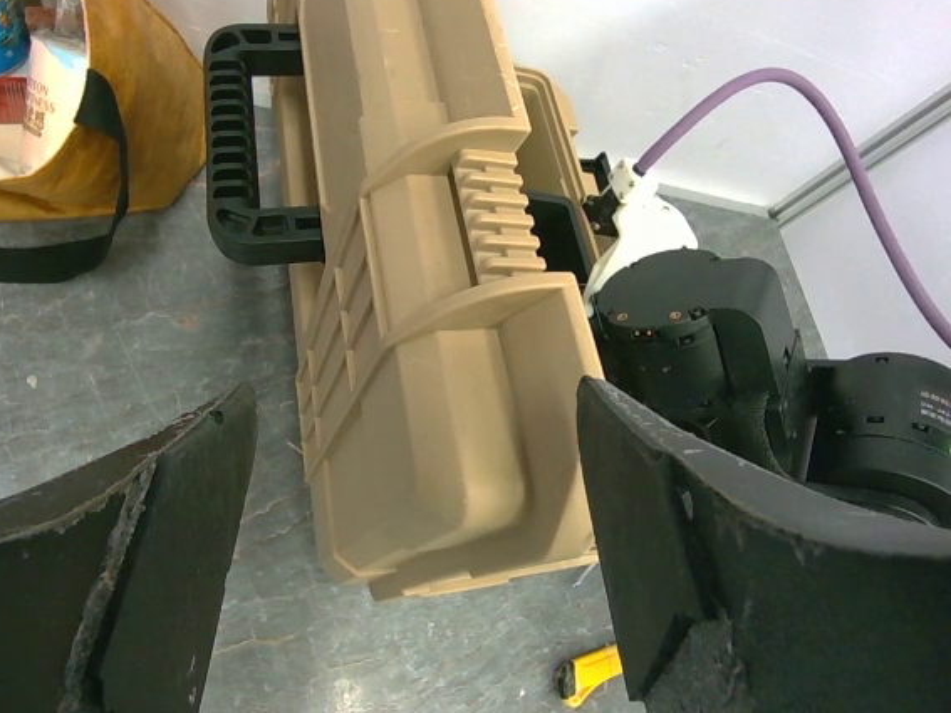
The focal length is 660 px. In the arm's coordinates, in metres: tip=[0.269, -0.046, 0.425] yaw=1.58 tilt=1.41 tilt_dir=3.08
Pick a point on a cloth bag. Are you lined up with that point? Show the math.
Cloth bag: pixel (148, 62)
Spot straight below the gripper: (208, 603)
Error right in the image ~ -0.111 m
Error up in the image ~ 0.317 m
Image right, in the arm's axes = (cos(yaw), sin(yaw)) = (cos(1.58), sin(1.58)) = (-0.009, 1.000)
Image up, in the arm's axes = (-sin(yaw), cos(yaw)) = (-1.000, -0.009)
Move = error right * image right + error up * image up = -0.111 * (-0.009, 1.000) + 0.317 * (-1.000, -0.009) = (-0.316, -0.114) m
Target = tip + move = (0.269, -0.046) + (-0.316, -0.114) = (-0.047, -0.160) m
Distance to move = sqrt((-0.316)**2 + (-0.114)**2) = 0.336 m
Lined up (within 0.02 m)? 0.336 >= 0.02, so no
